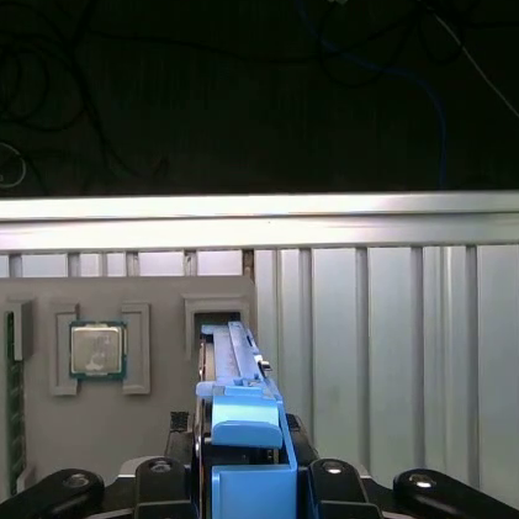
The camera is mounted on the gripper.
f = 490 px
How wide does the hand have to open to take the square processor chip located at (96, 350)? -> 3.6 cm or so.
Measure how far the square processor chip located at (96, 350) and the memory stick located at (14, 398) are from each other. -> Roughly 6.1 cm in a straight line.
